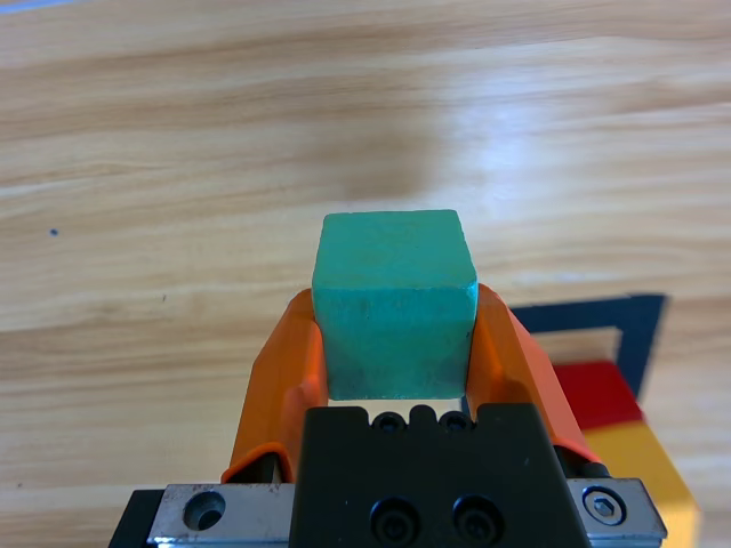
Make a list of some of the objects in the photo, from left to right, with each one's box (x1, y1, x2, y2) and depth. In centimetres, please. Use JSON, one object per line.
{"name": "dark blue square frame", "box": [512, 293, 667, 398], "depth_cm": 22.4}
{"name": "red block", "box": [555, 361, 643, 430], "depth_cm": 22.6}
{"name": "yellow block", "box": [584, 421, 700, 548], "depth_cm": 20.1}

